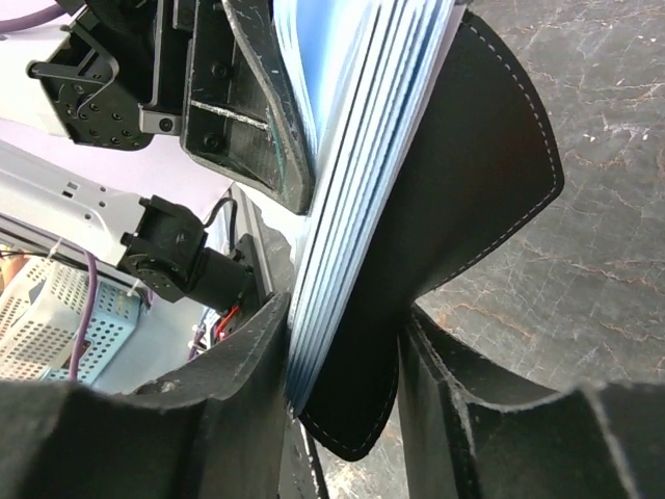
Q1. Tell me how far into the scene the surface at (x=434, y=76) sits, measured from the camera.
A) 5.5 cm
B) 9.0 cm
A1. B

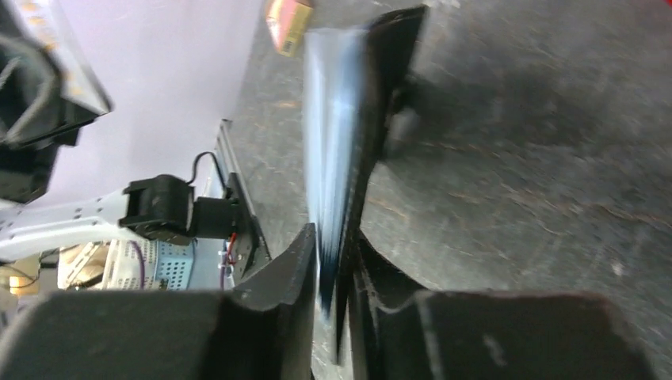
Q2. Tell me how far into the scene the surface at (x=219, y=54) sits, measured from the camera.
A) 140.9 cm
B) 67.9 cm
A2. B

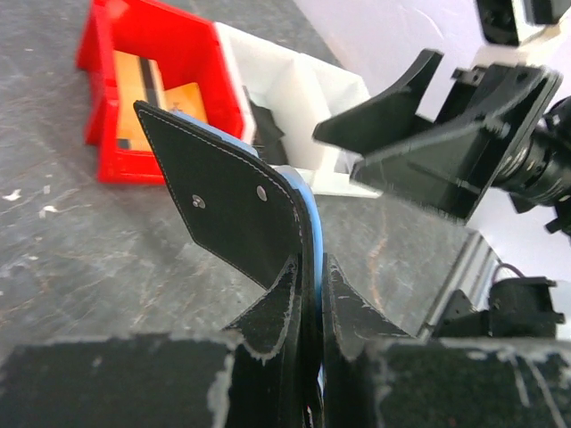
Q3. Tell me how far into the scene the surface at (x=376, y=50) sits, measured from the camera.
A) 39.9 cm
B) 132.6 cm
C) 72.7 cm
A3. C

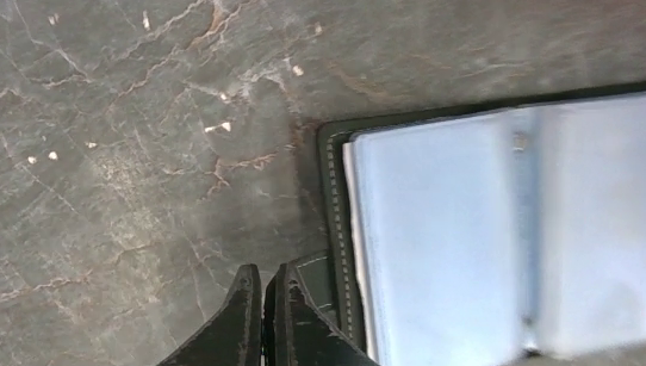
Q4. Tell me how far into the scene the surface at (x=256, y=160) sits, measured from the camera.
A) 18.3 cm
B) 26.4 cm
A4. A

